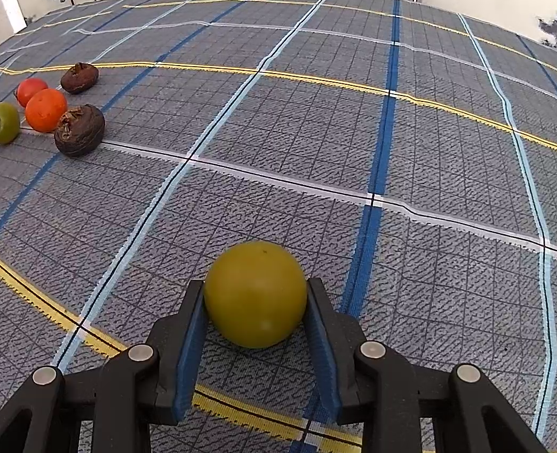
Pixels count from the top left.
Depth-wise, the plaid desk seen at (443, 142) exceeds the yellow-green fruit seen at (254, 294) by 0.09 metres.
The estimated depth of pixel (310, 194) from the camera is 0.17 metres.
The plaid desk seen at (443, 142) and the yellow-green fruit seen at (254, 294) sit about 0.16 metres from each other.
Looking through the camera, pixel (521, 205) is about 0.16 metres away.
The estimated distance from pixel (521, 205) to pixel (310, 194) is 0.13 metres.
